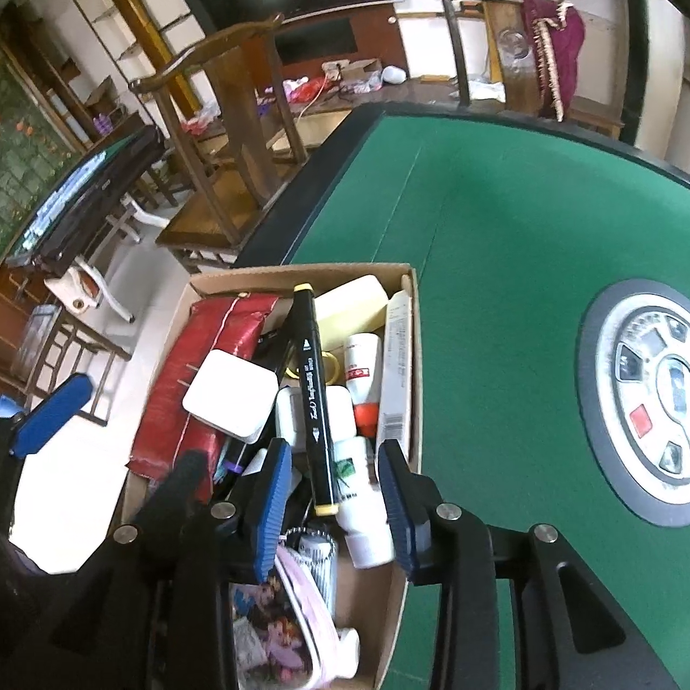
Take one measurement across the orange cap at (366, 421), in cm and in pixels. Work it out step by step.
Actual span ≈ 2.2 cm
Opposite edges: (366, 403), (366, 437)
Apparent span = 437 - 403 = 34 px
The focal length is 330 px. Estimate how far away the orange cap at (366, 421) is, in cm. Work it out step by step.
Depth = focal length * actual span / apparent span = 330 * 2.2 / 34 = 21.4 cm
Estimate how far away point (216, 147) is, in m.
1.796
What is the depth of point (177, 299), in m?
1.525
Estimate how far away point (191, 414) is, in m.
0.191
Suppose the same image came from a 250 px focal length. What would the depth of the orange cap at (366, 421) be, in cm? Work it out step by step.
Depth = focal length * actual span / apparent span = 250 * 2.2 / 34 = 16.2 cm
